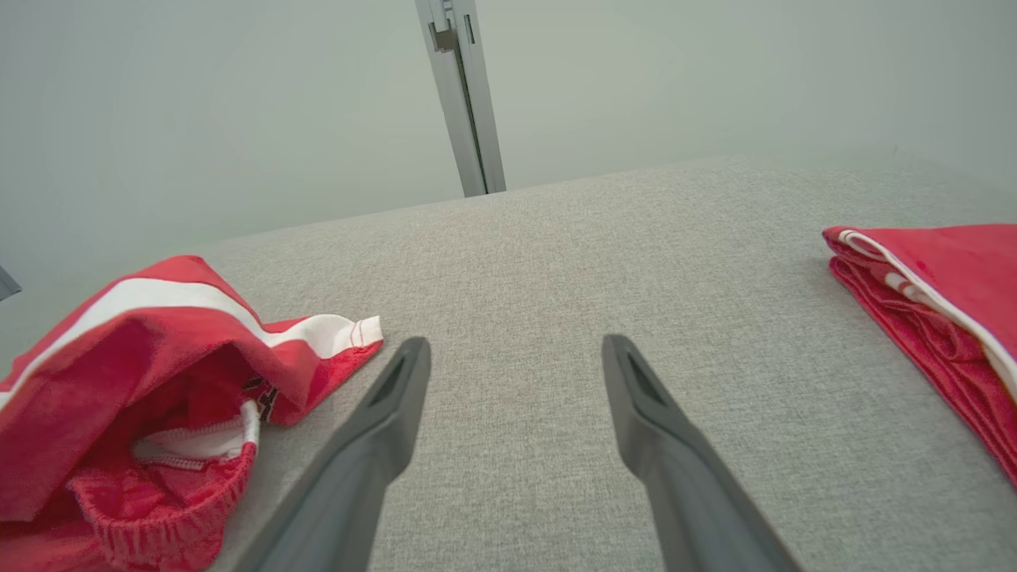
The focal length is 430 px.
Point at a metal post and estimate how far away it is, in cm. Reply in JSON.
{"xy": [461, 97], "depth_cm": 64.8}
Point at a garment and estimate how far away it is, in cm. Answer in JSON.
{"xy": [113, 394], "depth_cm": 16.0}
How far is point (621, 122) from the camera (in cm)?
65.3
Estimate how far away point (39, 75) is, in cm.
62.3
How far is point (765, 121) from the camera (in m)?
0.64
